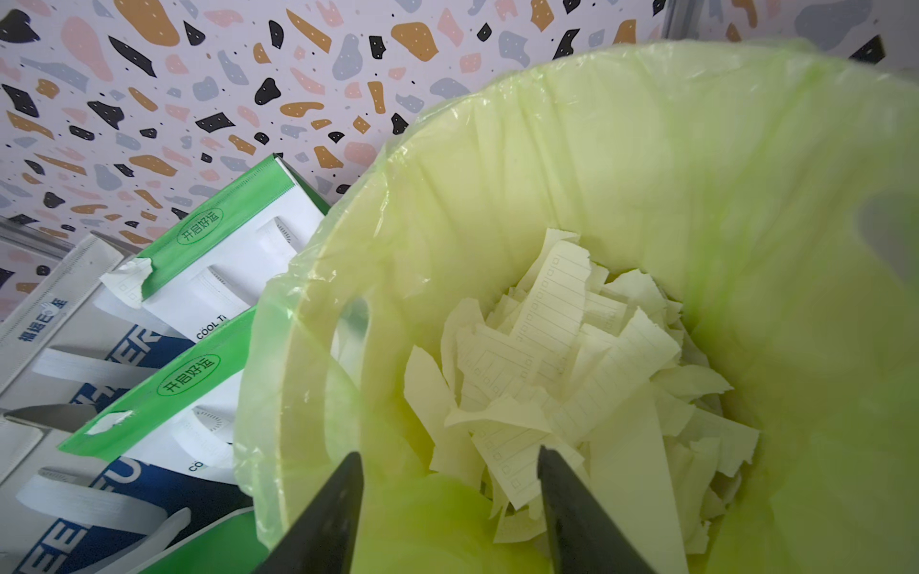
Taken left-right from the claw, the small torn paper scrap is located 0.299 m to the left.
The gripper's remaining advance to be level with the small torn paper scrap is 0.196 m.
